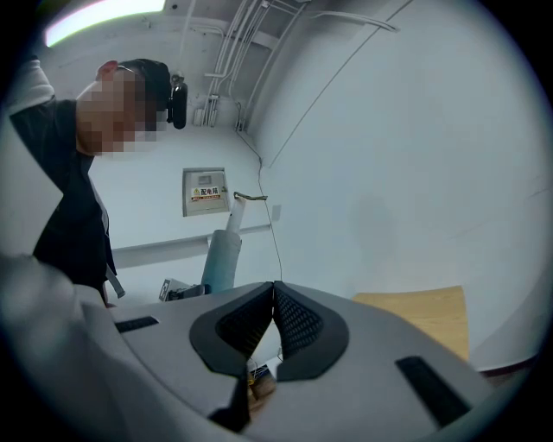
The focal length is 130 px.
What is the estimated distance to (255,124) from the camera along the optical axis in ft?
5.251

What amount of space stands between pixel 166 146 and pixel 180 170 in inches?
17.63

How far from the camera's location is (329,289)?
0.924 meters

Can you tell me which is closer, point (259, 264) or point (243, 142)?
point (259, 264)

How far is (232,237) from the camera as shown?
25.4 centimetres

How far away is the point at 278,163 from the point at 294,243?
0.833 metres

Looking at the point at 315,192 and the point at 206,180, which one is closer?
the point at 315,192

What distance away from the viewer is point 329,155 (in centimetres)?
80.8

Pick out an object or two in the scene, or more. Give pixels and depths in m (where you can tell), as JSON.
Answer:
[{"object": "table", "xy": [423, 315]}, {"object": "umbrella", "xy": [222, 255], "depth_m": 0.232}]

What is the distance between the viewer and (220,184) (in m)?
1.331

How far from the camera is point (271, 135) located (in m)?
1.340

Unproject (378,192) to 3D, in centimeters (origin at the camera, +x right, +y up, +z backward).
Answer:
(54.3, 14.4, -58.6)

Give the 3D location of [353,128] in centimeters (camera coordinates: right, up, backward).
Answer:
(46.0, 55.0, -62.1)

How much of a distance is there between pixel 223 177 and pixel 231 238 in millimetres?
1333

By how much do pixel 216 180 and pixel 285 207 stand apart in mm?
805

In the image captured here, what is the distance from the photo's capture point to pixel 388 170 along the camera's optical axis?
0.522 meters

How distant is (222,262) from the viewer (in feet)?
0.742

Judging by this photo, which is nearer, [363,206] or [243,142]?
[363,206]
